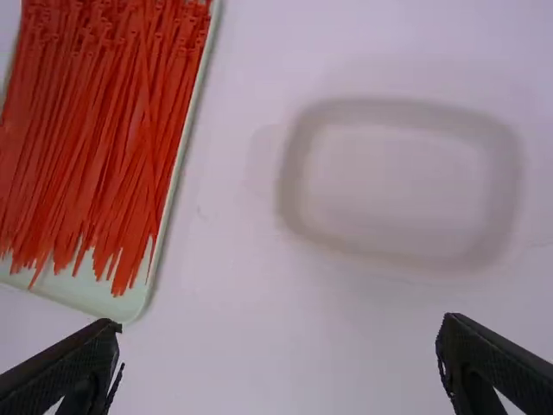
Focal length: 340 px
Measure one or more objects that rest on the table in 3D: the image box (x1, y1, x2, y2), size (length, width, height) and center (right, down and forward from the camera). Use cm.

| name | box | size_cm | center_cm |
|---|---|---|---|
| translucent white plastic container | [277, 96, 526, 281] | [18.2, 13.8, 3.3] | [9.8, -1.9, 28.4] |

